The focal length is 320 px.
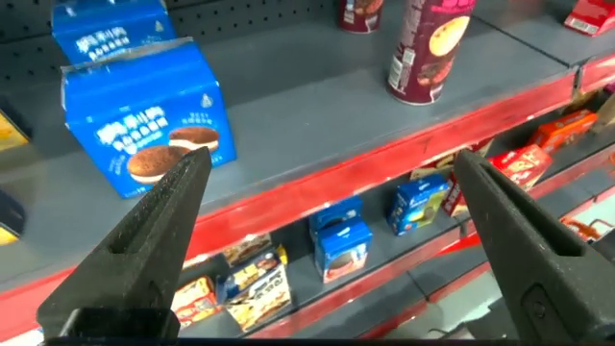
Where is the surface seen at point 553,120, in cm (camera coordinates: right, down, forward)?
(70.1, -15.9, 89.0)

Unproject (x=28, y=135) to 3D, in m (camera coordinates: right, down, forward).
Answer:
(-0.299, -0.043, 0.332)

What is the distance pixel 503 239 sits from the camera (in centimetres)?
9.4

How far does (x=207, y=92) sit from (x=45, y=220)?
7.23 inches

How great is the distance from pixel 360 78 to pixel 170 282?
36.6 cm

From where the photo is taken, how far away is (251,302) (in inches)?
20.34

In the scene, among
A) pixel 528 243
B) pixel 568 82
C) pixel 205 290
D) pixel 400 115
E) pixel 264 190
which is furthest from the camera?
pixel 205 290

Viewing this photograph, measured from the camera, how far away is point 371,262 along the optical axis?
675 mm

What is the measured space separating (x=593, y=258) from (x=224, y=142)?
10.41 inches

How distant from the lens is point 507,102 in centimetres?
38.7

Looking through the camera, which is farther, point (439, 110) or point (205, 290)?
point (205, 290)

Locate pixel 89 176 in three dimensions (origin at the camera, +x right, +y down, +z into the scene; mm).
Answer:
(-212, 0, 303)

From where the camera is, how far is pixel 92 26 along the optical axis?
0.317m

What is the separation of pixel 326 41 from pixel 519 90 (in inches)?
10.49

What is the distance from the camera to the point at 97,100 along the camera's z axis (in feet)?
0.761

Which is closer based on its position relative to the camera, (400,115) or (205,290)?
(400,115)

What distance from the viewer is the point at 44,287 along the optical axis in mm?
243

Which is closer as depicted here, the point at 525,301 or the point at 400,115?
the point at 525,301

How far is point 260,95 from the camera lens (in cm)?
37.9

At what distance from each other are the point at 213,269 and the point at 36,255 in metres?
0.404

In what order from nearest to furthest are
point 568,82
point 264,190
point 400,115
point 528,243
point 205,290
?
point 528,243 < point 264,190 < point 400,115 < point 568,82 < point 205,290

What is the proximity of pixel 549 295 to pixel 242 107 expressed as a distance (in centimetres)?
33.8

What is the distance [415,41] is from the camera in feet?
1.036
